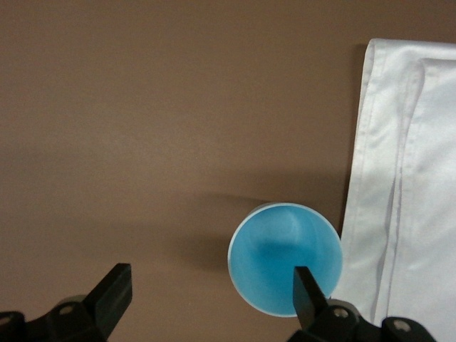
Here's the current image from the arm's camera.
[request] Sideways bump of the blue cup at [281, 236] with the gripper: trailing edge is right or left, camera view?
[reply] left
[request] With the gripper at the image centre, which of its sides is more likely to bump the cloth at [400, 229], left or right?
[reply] right
